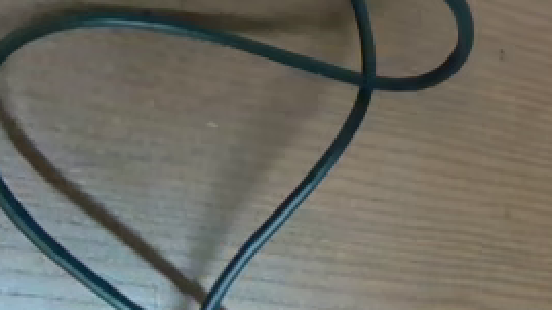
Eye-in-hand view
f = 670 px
Could you estimate how far the point at column 407, row 235 is from the camera? Answer in cm. 25.9
Could you estimate how far the point at column 454, row 101 is from the camera? Answer in cm. 26.1
Could you estimate how far the point at column 372, row 13 is from the camera? Answer in cm. 25.2
